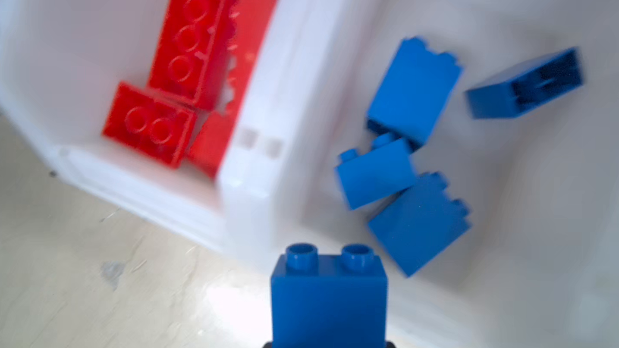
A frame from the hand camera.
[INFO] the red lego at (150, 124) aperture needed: 3 cm.
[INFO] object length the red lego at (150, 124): 5 cm.
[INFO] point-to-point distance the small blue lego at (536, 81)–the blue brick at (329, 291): 12 cm.
